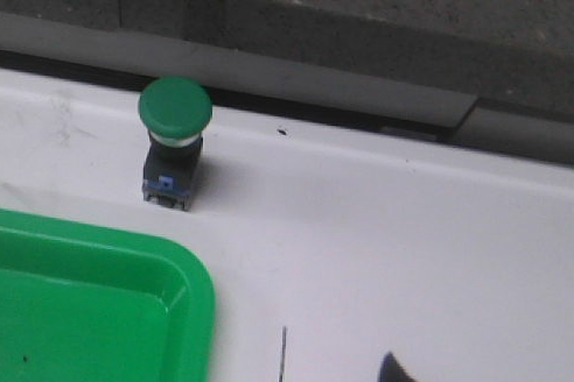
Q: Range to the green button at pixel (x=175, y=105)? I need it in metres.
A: 0.292
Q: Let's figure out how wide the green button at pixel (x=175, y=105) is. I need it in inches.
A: 1.4
